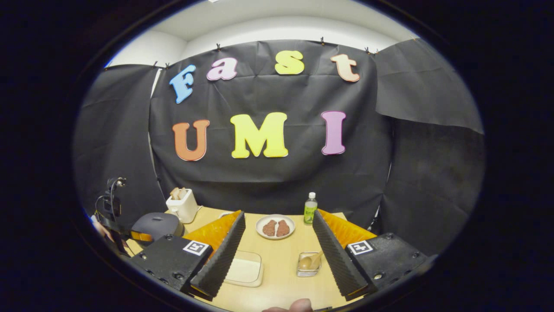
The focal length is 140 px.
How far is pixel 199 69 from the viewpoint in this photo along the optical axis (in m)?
0.698

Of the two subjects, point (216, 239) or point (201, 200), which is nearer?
point (216, 239)

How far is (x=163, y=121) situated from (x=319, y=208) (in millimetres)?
1350

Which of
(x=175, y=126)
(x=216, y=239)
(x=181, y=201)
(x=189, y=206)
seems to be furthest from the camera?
(x=175, y=126)

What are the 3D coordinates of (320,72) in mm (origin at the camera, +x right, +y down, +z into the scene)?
(291, -668, 740)

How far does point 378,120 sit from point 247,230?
1.138 metres

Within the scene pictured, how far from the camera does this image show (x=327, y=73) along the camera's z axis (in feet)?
2.417

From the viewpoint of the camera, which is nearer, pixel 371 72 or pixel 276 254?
pixel 276 254

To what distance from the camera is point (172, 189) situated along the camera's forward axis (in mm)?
822

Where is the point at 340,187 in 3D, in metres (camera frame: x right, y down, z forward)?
(0.443, 0.227, 0.882)

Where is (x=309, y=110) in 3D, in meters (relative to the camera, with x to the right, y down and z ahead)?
(0.199, -0.340, 0.807)

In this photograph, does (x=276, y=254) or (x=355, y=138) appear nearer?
(x=276, y=254)

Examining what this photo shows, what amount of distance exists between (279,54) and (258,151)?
814 millimetres

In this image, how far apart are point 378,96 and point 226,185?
125.4cm

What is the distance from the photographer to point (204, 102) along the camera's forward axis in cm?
77.5

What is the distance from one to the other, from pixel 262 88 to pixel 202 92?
424mm

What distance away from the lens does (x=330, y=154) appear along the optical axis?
0.850 metres

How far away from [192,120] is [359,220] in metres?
1.531

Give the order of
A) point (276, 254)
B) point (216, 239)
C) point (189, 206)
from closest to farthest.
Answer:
point (216, 239)
point (276, 254)
point (189, 206)

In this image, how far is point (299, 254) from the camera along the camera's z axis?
0.456 meters

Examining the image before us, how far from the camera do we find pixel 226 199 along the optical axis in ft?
3.002

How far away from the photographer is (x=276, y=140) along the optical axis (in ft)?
2.813

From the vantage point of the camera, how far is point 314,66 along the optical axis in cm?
73.4
